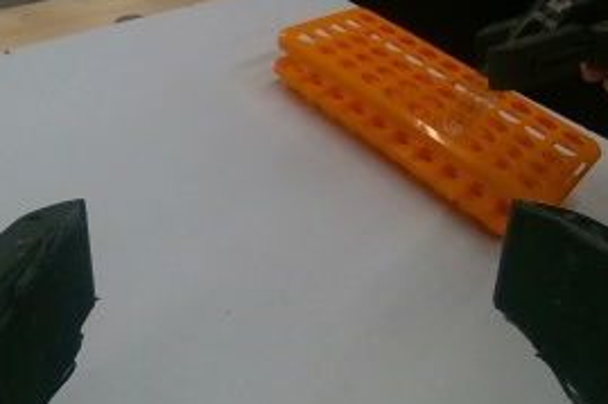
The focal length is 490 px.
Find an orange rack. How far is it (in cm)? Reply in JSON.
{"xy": [464, 134], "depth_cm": 34.6}
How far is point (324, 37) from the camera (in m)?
0.408
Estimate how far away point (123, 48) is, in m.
0.426
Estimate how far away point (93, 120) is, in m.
0.352
